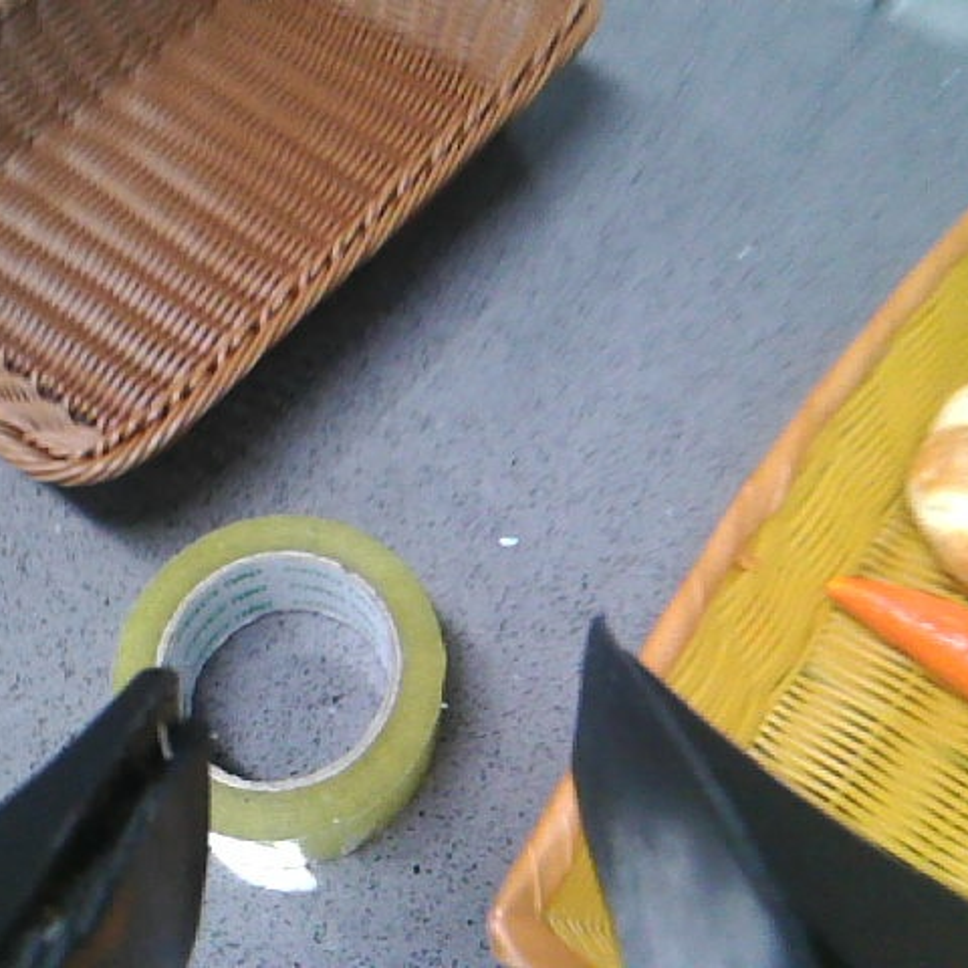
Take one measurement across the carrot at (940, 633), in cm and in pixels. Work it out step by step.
Actual size ≈ 2.5 cm
Endpoints: (920, 662), (962, 603)
Apparent size = √((962 - 920)² + (662 - 603)²) = 72 px
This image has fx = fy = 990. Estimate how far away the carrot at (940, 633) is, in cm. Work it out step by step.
Depth = focal length · actual size / apparent size = 990 · 2.5 / 72 = 34.4 cm
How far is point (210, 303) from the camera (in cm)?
44.9
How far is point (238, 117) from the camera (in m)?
0.512
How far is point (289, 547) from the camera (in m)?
0.350
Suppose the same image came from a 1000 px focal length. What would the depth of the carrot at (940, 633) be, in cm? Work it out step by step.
Depth = focal length · actual size / apparent size = 1000 · 2.5 / 72 = 34.7 cm
